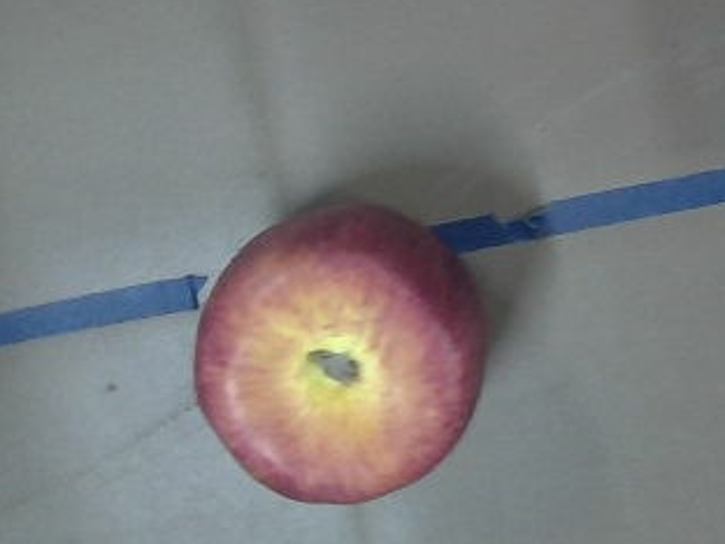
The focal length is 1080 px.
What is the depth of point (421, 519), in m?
0.33
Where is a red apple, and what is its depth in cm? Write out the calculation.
Position in the image: (340, 349)
Edges: (341, 208), (341, 500)
Apparent size = 500 - 208 = 292 px
Actual size ~ 7.0 cm
Distance from the camera = focal length * actual size / apparent size = 1080 * 7.0 / 292 = 25.9 cm
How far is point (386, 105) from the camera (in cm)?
30.5
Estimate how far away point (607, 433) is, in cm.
32.0
